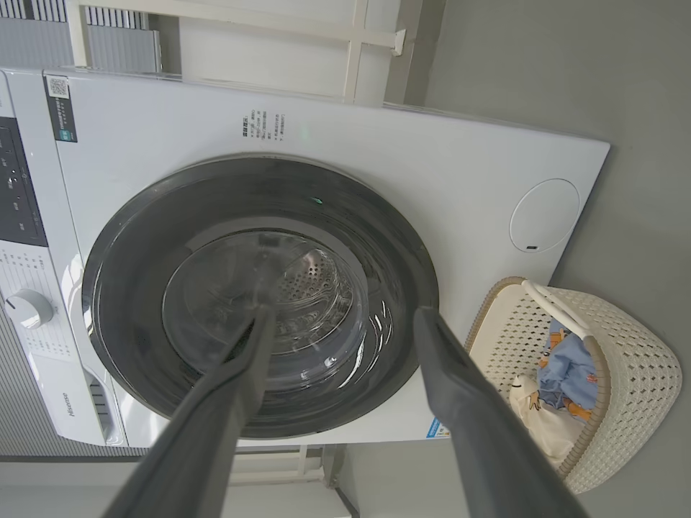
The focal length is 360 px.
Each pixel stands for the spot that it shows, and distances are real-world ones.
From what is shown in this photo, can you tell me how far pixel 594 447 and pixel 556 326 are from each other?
153 millimetres

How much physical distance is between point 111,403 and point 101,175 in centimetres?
36.5

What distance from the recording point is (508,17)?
707 millimetres

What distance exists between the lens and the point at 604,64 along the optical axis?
489 mm

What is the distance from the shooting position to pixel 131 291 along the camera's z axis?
42.6 centimetres

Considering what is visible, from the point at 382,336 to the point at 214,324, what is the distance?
0.256m

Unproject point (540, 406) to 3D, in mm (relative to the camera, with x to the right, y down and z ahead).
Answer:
(260, 197, 475)

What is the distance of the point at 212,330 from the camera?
1.758ft

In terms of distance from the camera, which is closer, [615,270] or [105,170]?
[105,170]

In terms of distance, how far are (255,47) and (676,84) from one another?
1.051 meters

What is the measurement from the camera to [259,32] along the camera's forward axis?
105.6cm

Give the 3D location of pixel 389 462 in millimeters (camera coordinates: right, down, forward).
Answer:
(149, 701, 1210)

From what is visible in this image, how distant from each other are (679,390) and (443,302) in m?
0.277

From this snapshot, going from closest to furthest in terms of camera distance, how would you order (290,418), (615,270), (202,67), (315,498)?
(615,270) < (290,418) < (202,67) < (315,498)

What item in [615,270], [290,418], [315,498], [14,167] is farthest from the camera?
[315,498]

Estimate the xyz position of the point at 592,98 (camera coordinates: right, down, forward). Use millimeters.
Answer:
(358, -233, 509)

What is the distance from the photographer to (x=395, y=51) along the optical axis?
1078mm

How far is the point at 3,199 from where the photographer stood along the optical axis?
0.377m

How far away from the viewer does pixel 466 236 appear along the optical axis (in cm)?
49.1

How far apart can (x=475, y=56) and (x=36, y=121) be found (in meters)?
0.852

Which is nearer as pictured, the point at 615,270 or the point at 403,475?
the point at 615,270

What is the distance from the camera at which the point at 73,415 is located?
53.6 cm

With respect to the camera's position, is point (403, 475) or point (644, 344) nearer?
point (644, 344)
